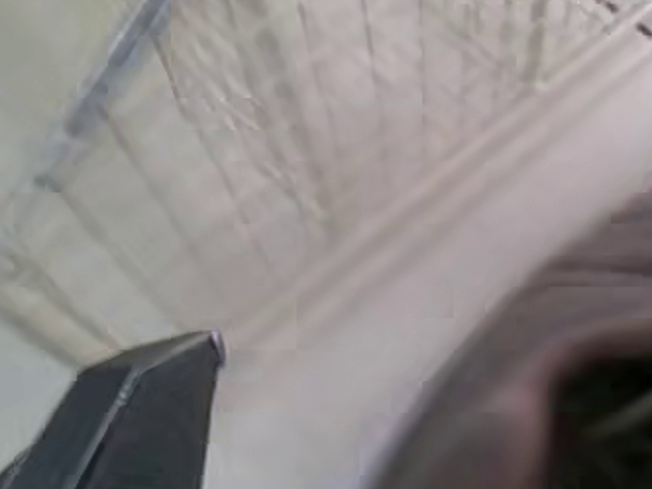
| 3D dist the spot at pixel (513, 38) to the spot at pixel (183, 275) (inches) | 5.4 |
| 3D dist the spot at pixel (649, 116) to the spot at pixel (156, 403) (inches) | 8.3 |
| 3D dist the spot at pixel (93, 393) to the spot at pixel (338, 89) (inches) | 8.1 |
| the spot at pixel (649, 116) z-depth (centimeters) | 24.2 |
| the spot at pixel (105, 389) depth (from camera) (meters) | 0.076 |
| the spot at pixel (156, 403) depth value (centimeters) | 8.0 |
